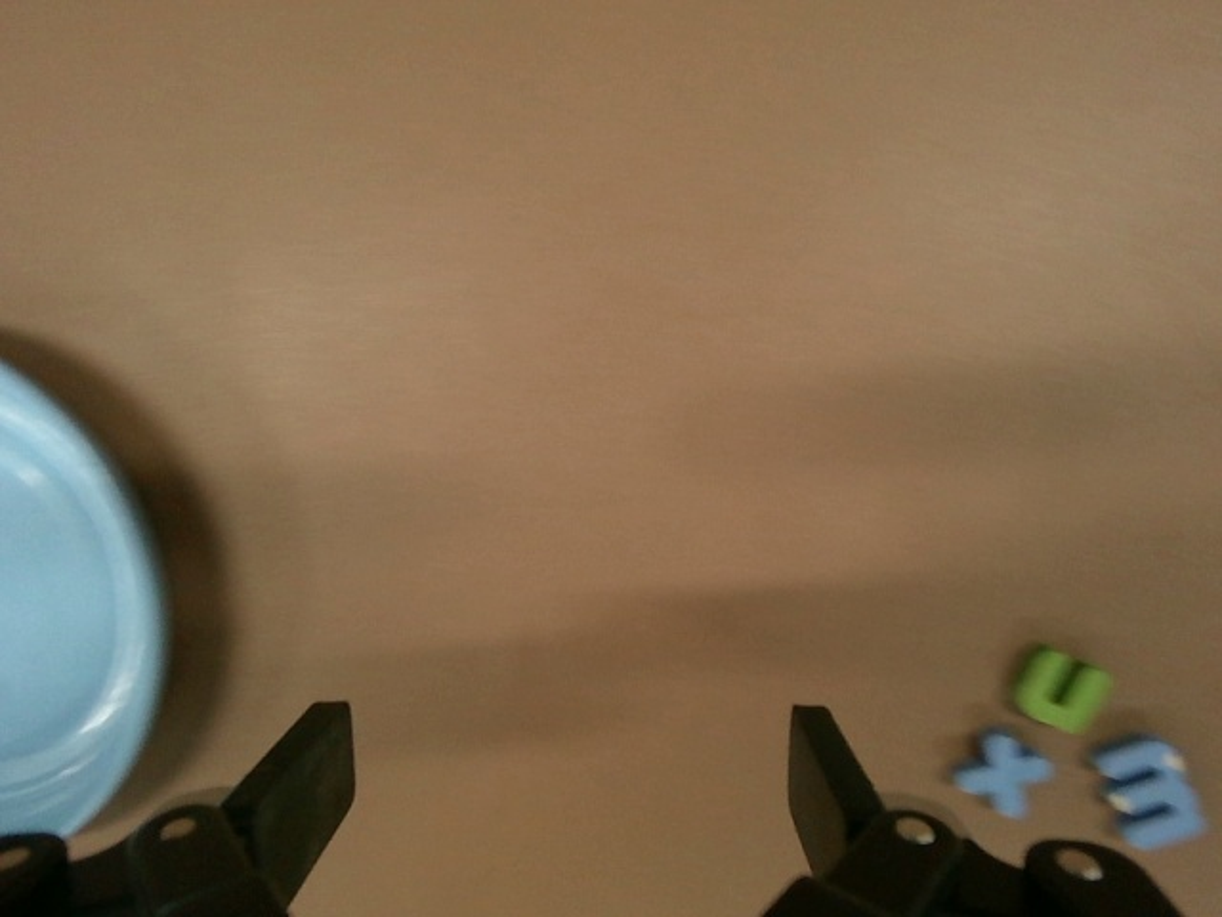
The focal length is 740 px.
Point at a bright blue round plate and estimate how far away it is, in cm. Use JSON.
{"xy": [83, 610], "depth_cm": 26.2}
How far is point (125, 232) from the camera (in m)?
0.250
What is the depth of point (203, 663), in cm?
26.8
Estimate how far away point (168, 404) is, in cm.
25.7
